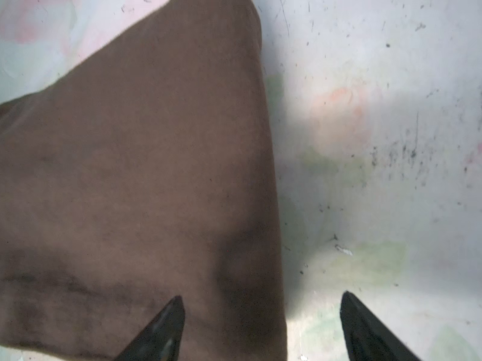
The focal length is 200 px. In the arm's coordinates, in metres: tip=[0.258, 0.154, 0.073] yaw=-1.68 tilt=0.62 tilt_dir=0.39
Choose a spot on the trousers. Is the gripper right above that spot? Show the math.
Trousers: at (123, 187)
Going straight down, the gripper lands at: (283, 264)
Gap right in the image ≈ -0.105 m
Gap up in the image ≈ 0.054 m
Image right, in the arm's axes = (cos(yaw), sin(yaw)) = (cos(-1.68), sin(-1.68)) = (-0.109, -0.994)
Image up, in the arm's axes = (-sin(yaw), cos(yaw)) = (0.994, -0.109)
Move = gap right × image right + gap up × image up = -0.105 × (-0.109, -0.994) + 0.054 × (0.994, -0.109) = (0.065, 0.098) m
New position = tip + move = (0.258, 0.154) + (0.065, 0.098) = (0.323, 0.252) m
Length of the move = √(0.065² + 0.098²) = 0.118 m
Lined up (within 0.02 m)? 0.118 ≥ 0.02, so no
